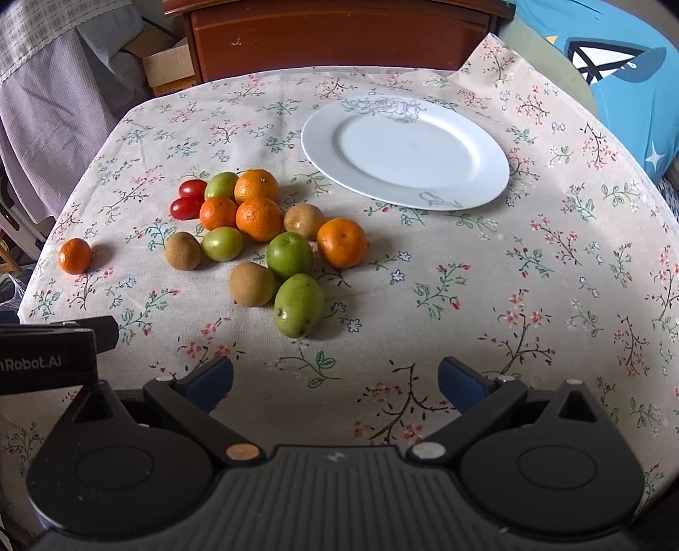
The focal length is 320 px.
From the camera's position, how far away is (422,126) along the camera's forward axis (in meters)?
0.31

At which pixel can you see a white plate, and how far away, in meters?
[475,178], 0.257 meters

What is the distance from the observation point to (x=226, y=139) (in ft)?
0.99

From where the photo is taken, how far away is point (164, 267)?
21.3cm

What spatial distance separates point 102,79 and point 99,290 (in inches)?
18.86

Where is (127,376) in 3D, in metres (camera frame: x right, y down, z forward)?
(-0.133, 0.058, 0.164)

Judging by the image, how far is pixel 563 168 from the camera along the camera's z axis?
26.9 cm

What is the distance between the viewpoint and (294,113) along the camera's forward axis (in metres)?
0.33

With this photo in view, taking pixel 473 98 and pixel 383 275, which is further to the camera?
pixel 473 98

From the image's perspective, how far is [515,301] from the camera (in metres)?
0.19

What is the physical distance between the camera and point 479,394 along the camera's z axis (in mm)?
93

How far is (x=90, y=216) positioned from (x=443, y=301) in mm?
334

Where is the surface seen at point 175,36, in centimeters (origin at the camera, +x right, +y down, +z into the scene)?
(-41.9, -65.0, 55.0)

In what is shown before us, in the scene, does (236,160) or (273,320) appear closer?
(273,320)

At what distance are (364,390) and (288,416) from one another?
0.04 meters

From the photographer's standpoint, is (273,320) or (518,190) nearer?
(273,320)

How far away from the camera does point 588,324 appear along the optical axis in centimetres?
18.1

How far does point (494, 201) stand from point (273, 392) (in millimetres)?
238
